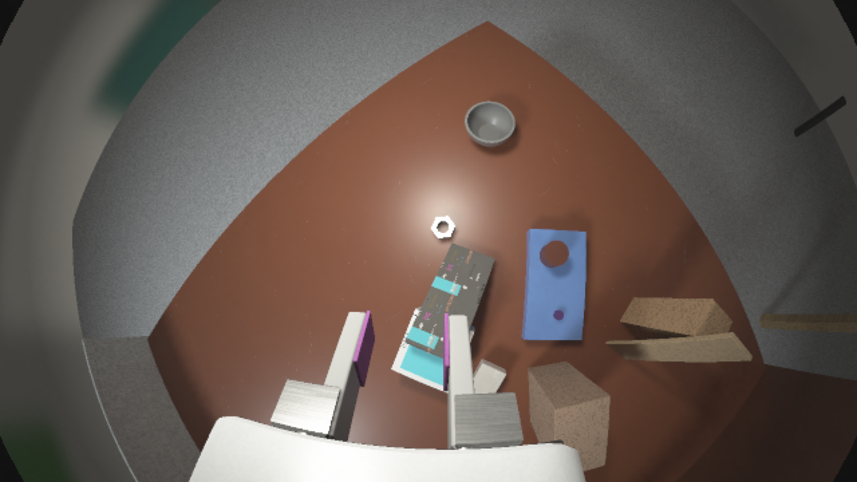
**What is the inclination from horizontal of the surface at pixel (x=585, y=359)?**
around 0 degrees

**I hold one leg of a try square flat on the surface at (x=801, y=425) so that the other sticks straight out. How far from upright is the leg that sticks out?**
around 90 degrees

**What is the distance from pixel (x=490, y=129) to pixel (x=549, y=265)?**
around 25.7 cm

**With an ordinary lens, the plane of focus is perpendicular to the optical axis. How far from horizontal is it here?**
around 13 degrees

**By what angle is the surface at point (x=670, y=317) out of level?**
around 90 degrees

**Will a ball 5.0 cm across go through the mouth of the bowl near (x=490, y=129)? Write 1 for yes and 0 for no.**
1

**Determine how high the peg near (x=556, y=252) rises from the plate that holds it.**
around 3.4 cm

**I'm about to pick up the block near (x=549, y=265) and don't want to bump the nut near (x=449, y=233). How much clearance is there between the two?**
around 11.5 cm

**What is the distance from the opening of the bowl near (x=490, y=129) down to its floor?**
around 3.8 cm

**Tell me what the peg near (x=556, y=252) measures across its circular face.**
around 3.6 cm

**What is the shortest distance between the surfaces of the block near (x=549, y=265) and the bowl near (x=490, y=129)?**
around 14.4 cm

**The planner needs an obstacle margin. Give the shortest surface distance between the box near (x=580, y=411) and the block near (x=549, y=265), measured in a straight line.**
around 3.9 cm

